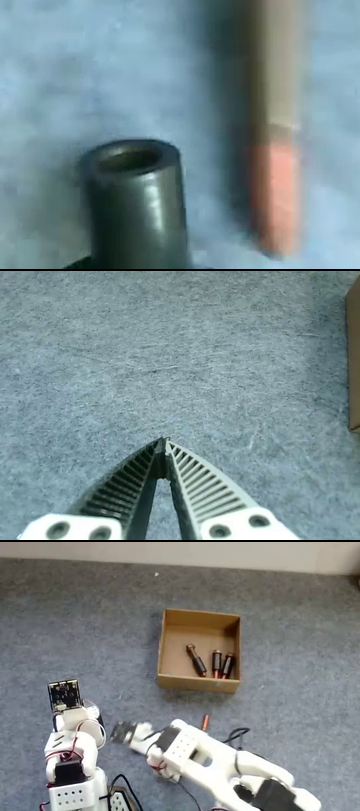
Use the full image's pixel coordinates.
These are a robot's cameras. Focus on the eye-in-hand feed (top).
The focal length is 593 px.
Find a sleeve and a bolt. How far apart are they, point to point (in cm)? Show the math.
Sleeve: pixel (135, 218), depth ≈ 9.9 cm
Bolt: pixel (275, 46), depth ≈ 9.3 cm
Offset in the image plane ≈ 3.5 cm
Depth offset = 9.9 - 9.3 = 0.6 cm
Distance = √(offset in the image plane² + depth offset²) = √(3.5² + 0.6²) = 3.6 cm
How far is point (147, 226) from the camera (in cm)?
10.0
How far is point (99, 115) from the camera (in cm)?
10.9
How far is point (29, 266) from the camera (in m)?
0.125
